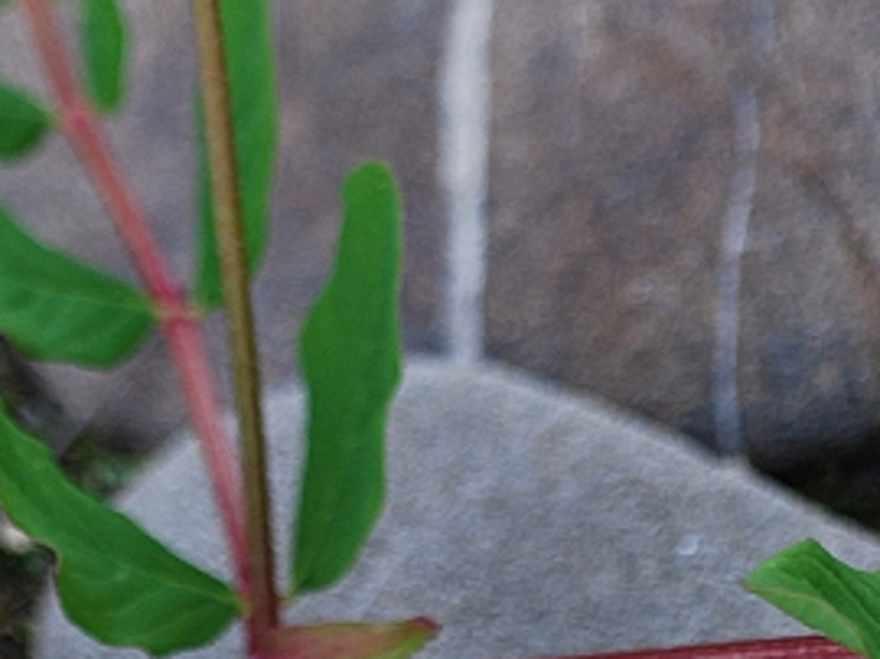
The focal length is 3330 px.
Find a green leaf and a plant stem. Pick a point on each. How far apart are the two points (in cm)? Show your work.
Green leaf: at (350, 383), depth ~ 23.8 cm
Plant stem: at (229, 229), depth ~ 22.6 cm
Gap in the image plane ~ 1.5 cm
Depth gap = 23.8 - 22.6 = 1.2 cm
Distance = sqrt(gap in the image plane**2 + depth gap**2) = sqrt(1.5**2 + 1.2**2) = 1.9 cm
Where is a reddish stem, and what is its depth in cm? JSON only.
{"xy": [132, 236], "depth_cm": 27.4}
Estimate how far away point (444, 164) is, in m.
0.292
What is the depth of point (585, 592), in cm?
25.8
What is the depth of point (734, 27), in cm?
28.7
